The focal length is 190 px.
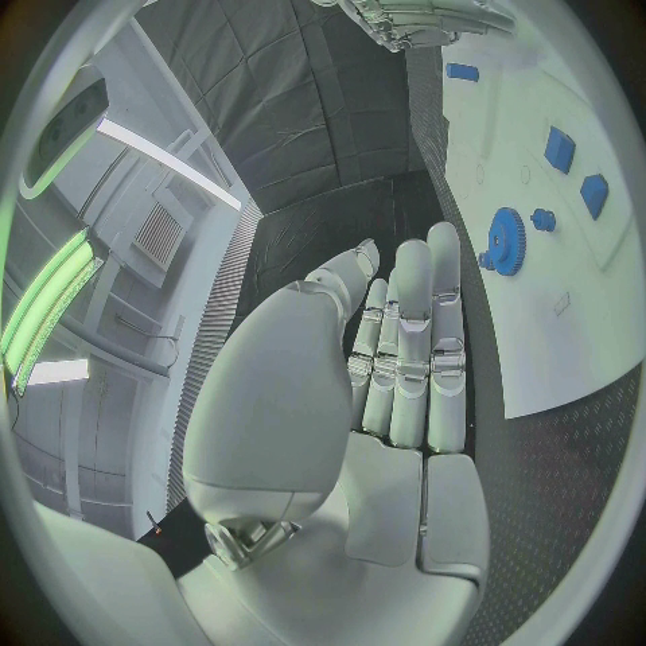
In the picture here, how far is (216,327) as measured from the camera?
1.153 meters

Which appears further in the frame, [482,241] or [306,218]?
[306,218]

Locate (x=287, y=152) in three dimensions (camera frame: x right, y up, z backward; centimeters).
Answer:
(-26.6, 92.8, -101.5)

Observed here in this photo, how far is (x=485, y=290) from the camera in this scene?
0.656 ft

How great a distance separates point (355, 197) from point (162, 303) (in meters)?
2.110

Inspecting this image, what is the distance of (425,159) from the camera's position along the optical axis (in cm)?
39.0

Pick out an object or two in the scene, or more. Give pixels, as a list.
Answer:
- gear (506, 241)
- board (565, 325)

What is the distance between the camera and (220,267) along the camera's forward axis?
54.36 inches

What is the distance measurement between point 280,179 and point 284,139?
0.802 feet

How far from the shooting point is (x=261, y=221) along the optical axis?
1.336 m

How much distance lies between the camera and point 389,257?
0.801 metres

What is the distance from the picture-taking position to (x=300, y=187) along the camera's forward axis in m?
1.178

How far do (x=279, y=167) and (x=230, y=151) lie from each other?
1.311ft

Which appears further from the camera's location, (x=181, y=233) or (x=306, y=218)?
(x=181, y=233)

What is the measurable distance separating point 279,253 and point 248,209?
839mm

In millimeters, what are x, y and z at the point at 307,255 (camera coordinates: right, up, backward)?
(-108, 312, -1003)

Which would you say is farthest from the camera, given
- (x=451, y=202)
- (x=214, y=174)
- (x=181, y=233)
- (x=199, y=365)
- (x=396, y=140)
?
(x=214, y=174)

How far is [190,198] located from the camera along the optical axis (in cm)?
164.2
